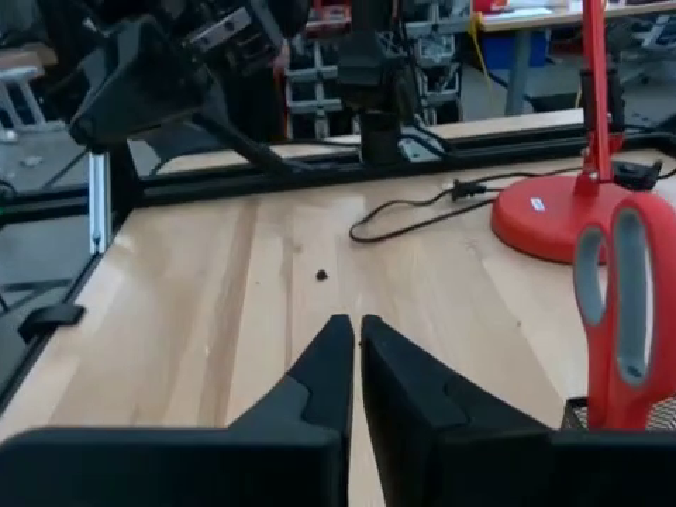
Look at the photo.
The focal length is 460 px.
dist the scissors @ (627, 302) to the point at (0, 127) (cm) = 417.1
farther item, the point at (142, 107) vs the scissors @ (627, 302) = point at (142, 107)
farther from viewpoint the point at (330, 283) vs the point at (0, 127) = point at (0, 127)
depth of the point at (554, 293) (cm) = 40.8
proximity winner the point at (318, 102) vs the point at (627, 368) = point at (627, 368)
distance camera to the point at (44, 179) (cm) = 283.3
